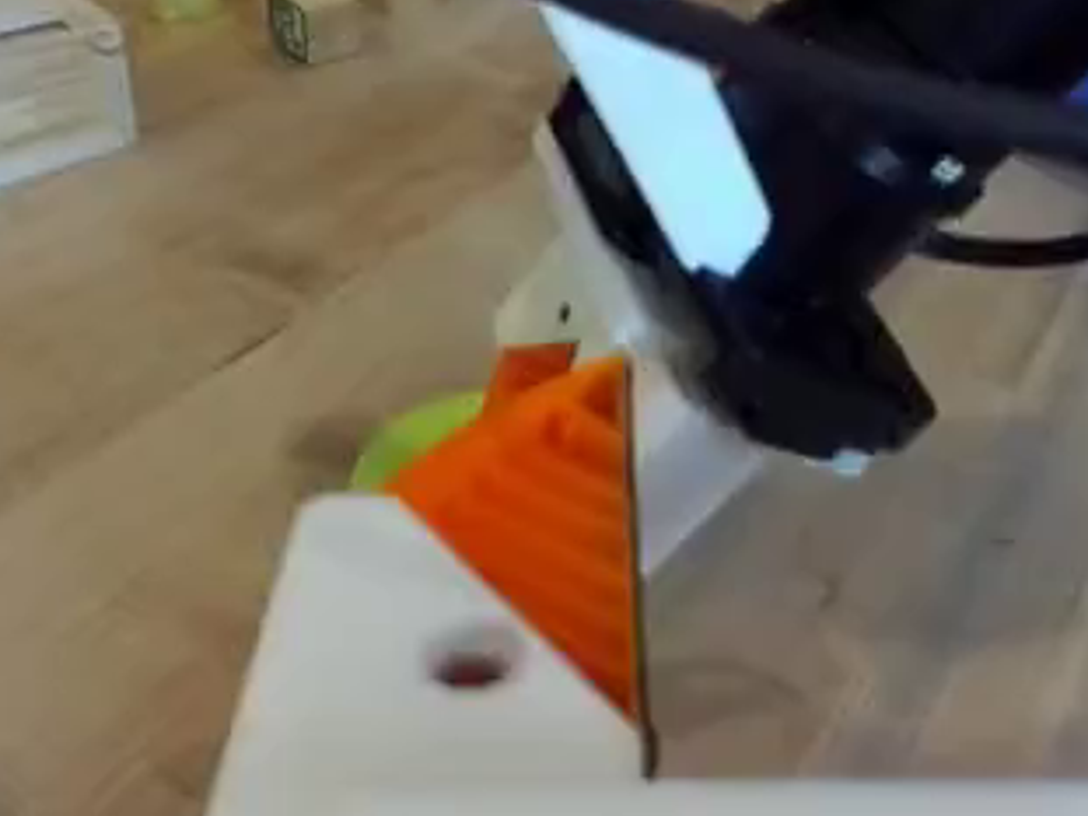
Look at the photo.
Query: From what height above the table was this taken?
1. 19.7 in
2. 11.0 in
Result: 2
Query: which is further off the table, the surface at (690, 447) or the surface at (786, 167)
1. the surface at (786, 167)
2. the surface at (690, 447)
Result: 1
